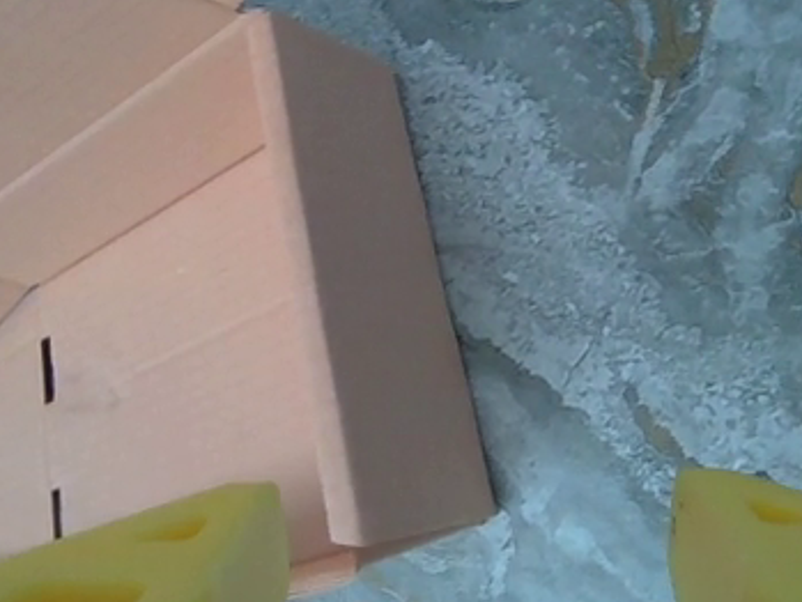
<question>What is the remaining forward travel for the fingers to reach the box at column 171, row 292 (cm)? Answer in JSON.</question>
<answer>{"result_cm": 13.5}</answer>
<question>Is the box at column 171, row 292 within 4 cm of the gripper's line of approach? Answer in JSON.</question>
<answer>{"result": false}</answer>
